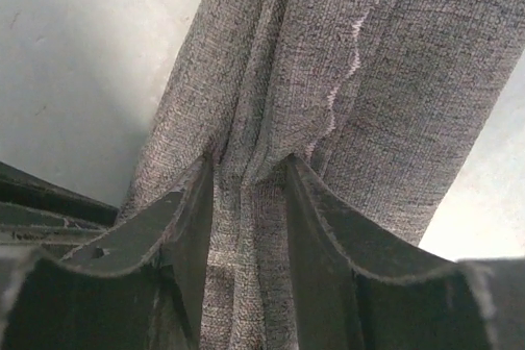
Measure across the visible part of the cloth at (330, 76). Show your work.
Physical size ≈ 9.1 cm
Edge pixels: (197, 12), (470, 145)
Size in pixels = √((470 - 197)² + (145 - 12)²) = 304 px
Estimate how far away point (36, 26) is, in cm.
14.5
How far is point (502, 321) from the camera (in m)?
0.03
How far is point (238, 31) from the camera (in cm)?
13.0
